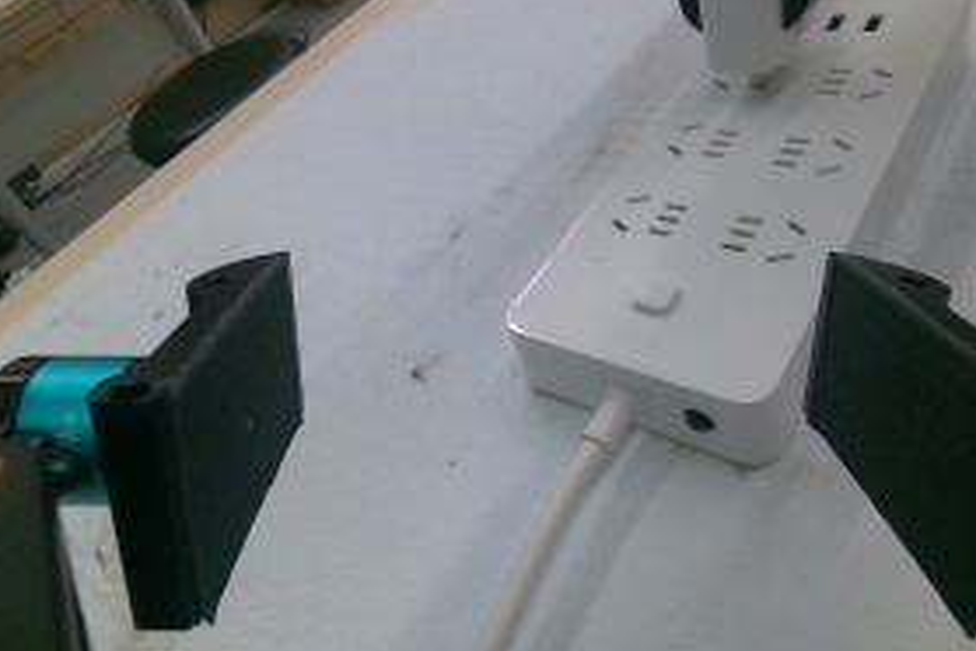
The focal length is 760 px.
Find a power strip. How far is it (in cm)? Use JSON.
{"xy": [662, 309], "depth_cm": 22.2}
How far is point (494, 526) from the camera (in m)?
0.23
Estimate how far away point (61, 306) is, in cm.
39.5
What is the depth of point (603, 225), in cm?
25.9
